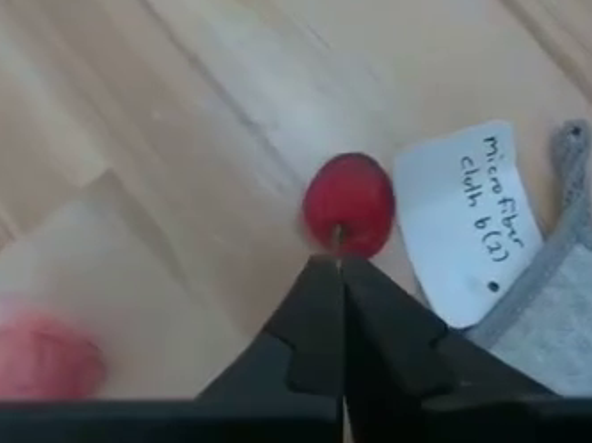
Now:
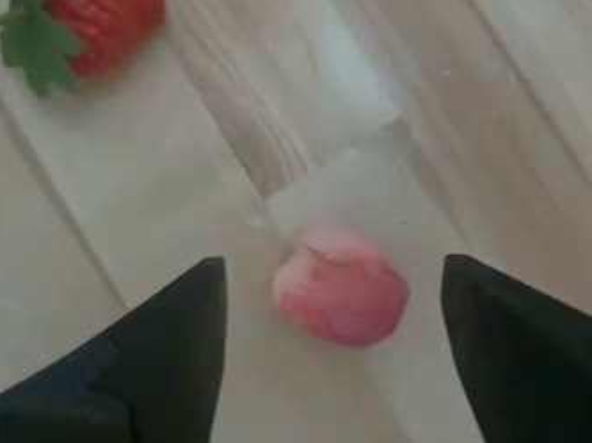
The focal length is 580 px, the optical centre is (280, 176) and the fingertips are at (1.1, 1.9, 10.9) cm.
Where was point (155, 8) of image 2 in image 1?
out of view
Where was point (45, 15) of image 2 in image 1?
out of view
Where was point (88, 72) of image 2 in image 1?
out of view
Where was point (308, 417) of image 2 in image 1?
out of view
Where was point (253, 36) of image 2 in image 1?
out of view
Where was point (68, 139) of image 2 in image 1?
out of view
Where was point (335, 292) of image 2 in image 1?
[2, 367]
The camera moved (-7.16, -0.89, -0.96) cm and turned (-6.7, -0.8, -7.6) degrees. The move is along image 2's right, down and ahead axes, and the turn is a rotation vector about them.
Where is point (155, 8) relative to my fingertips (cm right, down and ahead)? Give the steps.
Match in image 1: out of view, so can't triangulate
Depth ≈ 14.6 cm
Right of the camera = (x − centre x) × depth ÷ focal length = (155 − 280) × 14.6 ÷ 580 = -3.1 cm
Down from the camera = (y − centre y) × depth ÷ focal length = (8 − 176) × 14.6 ÷ 580 = -4.2 cm
From the fingertips = (right, down, depth) − fingertips = (-3.1, -4.2, 14.6) − (1.1, 1.9, 10.9) = (-4.2, -6.1, 3.7) cm
Between the fingers? no
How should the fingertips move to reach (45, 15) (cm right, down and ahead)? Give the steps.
Match in image 1: out of view, so can't triangulate
Depth ≈ 12.7 cm
Right of the camera = (x − centre x) × depth ÷ focal length = (45 − 280) × 12.7 ÷ 580 = -5.1 cm
Down from the camera = (y − centre y) × depth ÷ focal length = (15 − 176) × 12.7 ÷ 580 = -3.5 cm
From the fingertips = (right, down, depth) − fingertips = (-5.1, -3.5, 12.7) − (1.1, 1.9, 10.9) = (-6.2, -5.4, 1.8) cm
Between the fingers? no
